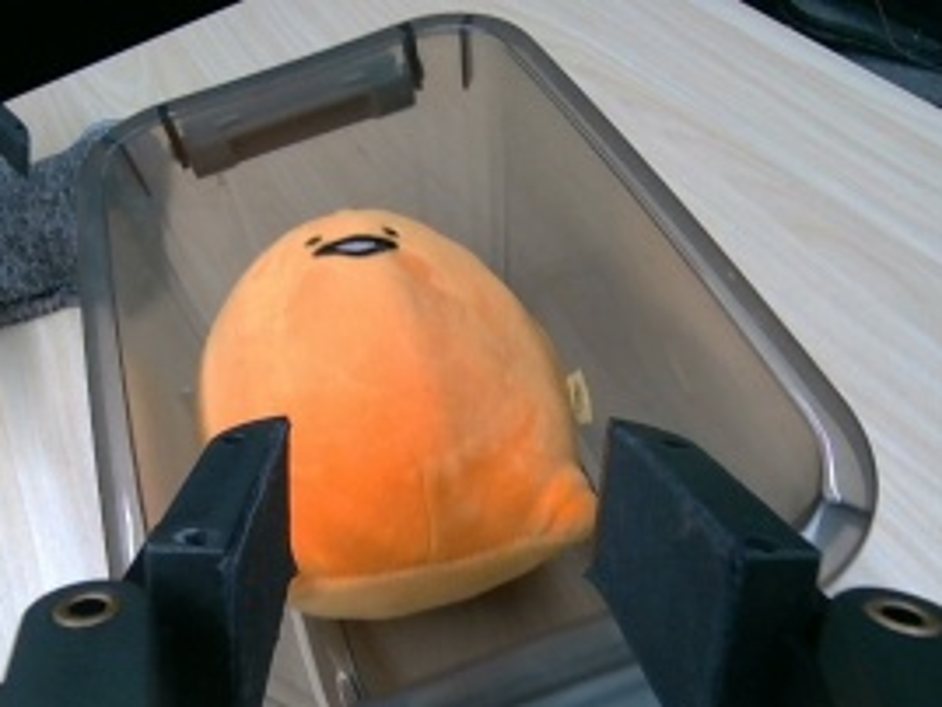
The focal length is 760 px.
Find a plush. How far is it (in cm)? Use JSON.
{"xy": [372, 341], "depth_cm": 22.0}
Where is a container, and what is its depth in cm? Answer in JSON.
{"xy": [428, 124], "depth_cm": 30.1}
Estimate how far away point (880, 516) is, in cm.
27.7
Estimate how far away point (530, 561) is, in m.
0.23
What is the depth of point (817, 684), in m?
0.07
